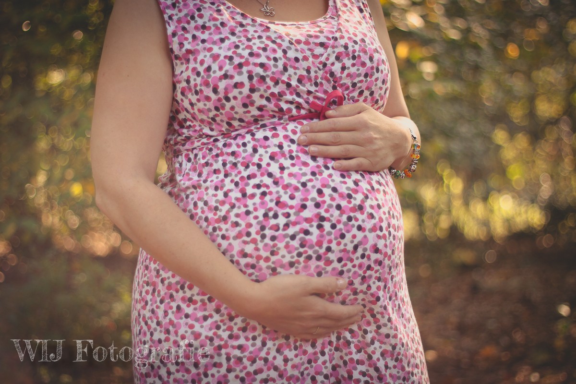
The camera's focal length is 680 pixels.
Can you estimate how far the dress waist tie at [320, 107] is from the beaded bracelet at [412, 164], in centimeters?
21.9 centimeters

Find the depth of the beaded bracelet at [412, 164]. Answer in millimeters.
996 millimeters

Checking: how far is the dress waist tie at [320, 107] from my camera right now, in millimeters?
842 millimeters

